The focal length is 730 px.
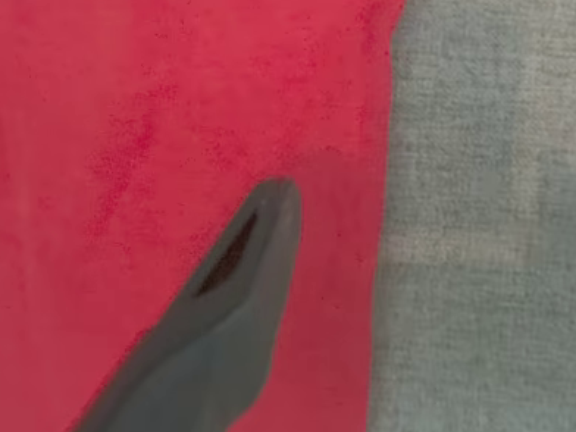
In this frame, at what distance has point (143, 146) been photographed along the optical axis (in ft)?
0.549

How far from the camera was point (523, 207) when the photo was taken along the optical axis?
15.0 cm

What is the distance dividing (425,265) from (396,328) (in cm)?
1.6

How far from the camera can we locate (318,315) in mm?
163

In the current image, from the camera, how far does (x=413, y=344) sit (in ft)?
0.521

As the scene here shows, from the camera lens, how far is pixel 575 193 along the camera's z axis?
0.148 metres

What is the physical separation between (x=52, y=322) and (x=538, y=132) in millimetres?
116

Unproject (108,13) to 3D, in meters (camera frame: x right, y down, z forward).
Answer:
(-0.040, -0.046, 0.167)

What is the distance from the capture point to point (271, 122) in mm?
162

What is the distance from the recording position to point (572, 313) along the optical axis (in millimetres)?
151

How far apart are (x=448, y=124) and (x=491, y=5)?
0.028m

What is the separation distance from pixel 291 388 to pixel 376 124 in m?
0.061

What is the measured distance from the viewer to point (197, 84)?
16.5cm

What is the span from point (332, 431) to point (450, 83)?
81 millimetres

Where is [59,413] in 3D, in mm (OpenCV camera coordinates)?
(-49, 43, 175)

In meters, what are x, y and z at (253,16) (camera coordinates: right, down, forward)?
(-0.008, -0.045, 0.161)

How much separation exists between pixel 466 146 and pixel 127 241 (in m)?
0.078

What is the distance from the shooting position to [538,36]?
146 mm
